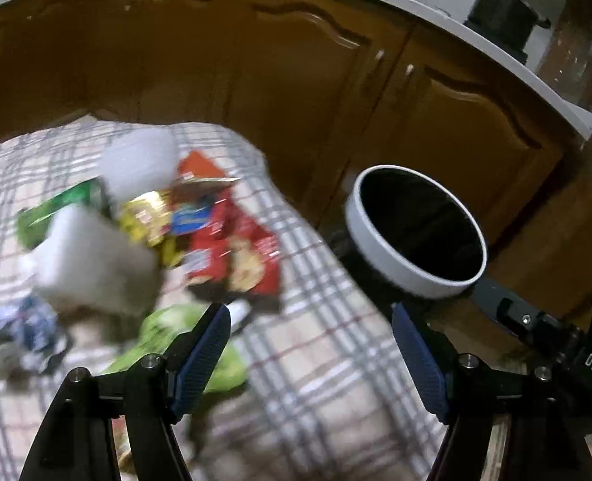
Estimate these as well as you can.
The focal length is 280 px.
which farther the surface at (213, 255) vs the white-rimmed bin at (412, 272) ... white-rimmed bin at (412, 272)
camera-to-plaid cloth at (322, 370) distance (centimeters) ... 18.7
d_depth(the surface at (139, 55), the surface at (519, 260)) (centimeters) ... 15.1
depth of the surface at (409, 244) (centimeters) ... 45.0
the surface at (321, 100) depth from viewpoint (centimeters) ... 61.8
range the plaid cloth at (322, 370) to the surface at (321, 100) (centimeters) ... 61.2
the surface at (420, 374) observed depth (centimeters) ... 8.1
